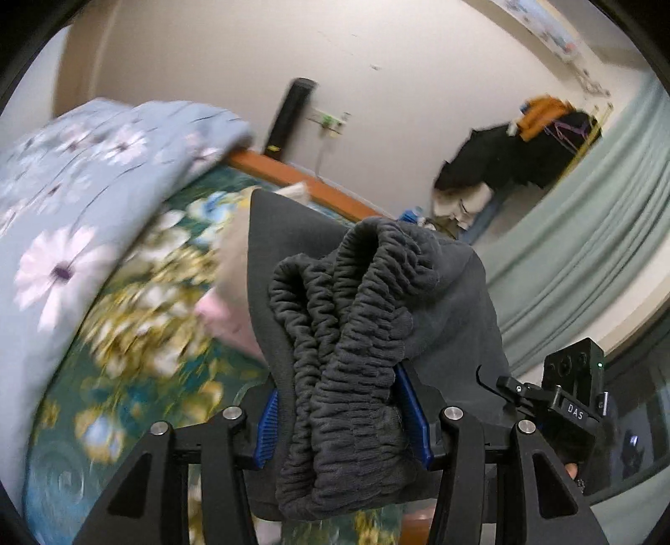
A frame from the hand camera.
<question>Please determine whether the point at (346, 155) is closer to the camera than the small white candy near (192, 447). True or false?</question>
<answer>This image doesn't seem to have a small white candy in it.</answer>
<question>At which pixel can you see the bunched elastic waistband, and how far away, in millimetres?</question>
<answer>(348, 336), 94 millimeters</answer>
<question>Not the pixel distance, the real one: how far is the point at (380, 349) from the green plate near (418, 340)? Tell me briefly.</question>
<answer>I don't see a green plate.</answer>
<question>What's the front-to-back distance from the point at (257, 374) to the point at (480, 209), relative to the camera? Answer in a sentence.</question>
<answer>The difference in camera distance, the point at (480, 209) minus the point at (257, 374), is 1062 millimeters.</answer>
